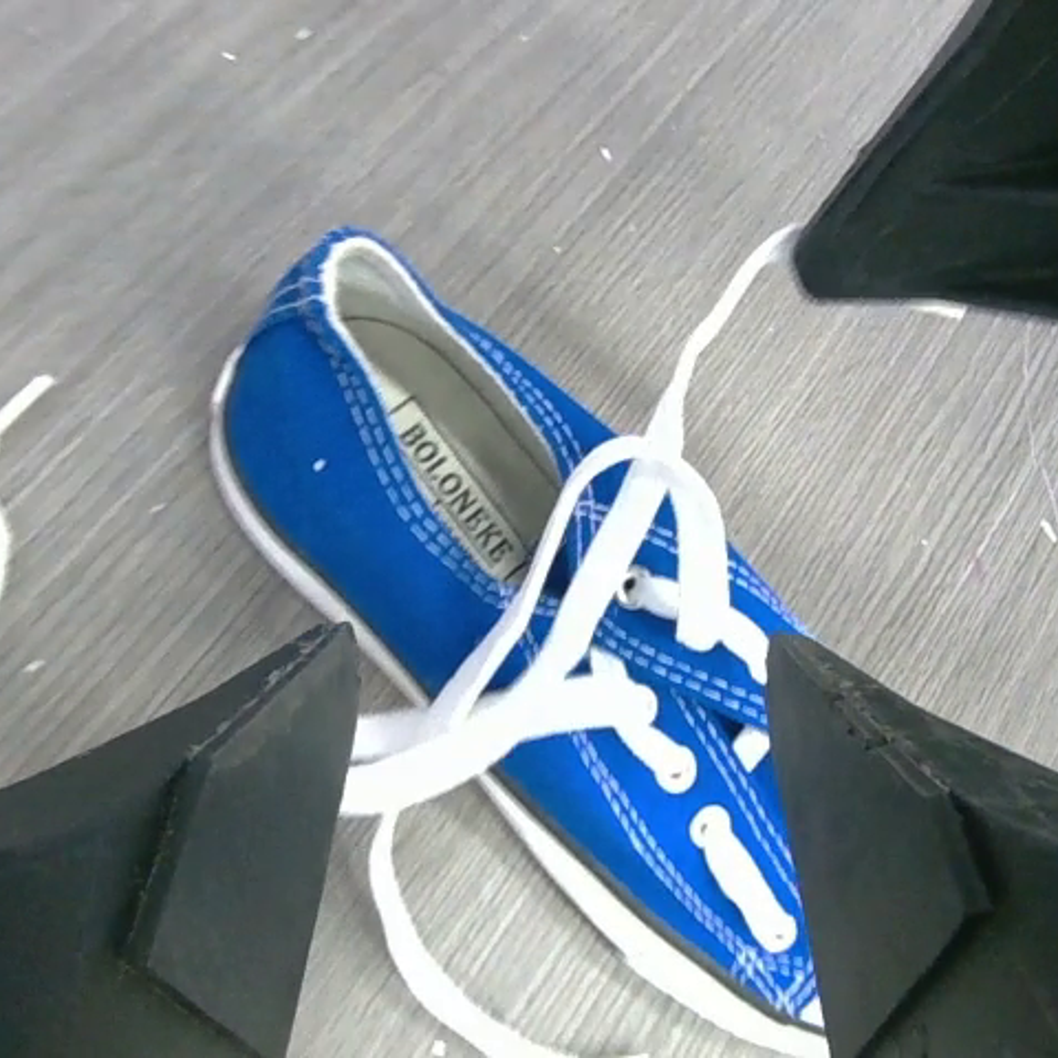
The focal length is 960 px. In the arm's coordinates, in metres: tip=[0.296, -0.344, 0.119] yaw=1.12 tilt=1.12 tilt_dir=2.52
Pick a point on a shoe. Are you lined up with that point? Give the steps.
Shoe: at (415, 463)
Where the gripper would land if lowered straight down: (480, 671)
Offset right in the image ≈ -0.016 m
Offset up in the image ≈ 0.041 m
Image right, in the arm's axes = (cos(yaw), sin(yaw)) = (cos(1.12), sin(1.12)) = (0.436, 0.900)
Image up, in the arm's axes = (-sin(yaw), cos(yaw)) = (-0.900, 0.436)
Move = offset right × image right + offset up × image up = -0.016 × (0.436, 0.900) + 0.041 × (-0.900, 0.436) = (-0.044, 0.003) m
Target = tip + move = (0.296, -0.344) + (-0.044, 0.003) = (0.252, -0.341) m
Distance to move = √((-0.044)² + 0.003²) = 0.044 m
Lined up (within 0.02 m)? 0.044 ≥ 0.02, so no
